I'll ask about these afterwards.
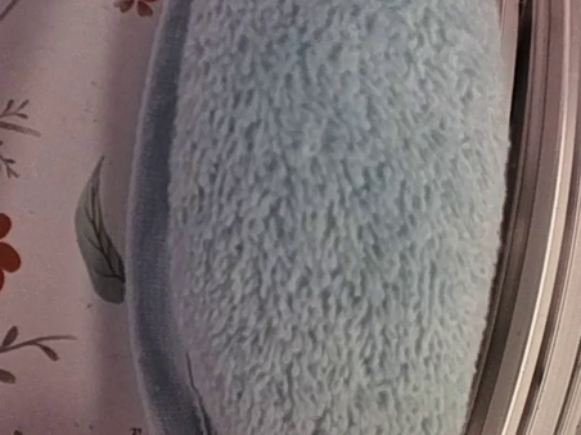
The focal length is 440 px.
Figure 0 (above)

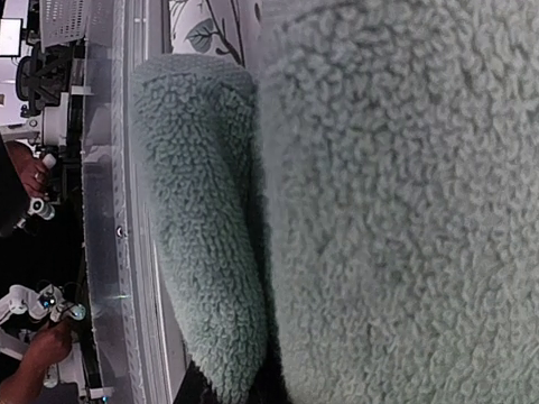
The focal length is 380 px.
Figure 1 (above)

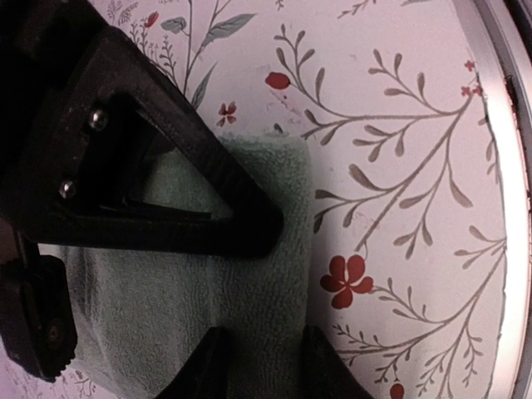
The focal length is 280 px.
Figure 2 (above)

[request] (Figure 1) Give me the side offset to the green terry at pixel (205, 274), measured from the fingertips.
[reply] The side-to-side move that centers the gripper on the green terry at pixel (205, 274) is 6 mm to the left.
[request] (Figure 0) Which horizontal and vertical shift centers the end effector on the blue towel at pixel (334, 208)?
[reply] The gripper is lined up with the blue towel at pixel (334, 208) once it moves 1 mm to the left and 63 mm up.
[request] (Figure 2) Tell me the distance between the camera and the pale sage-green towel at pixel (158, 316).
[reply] The scene depth at the pale sage-green towel at pixel (158, 316) is 111 mm.
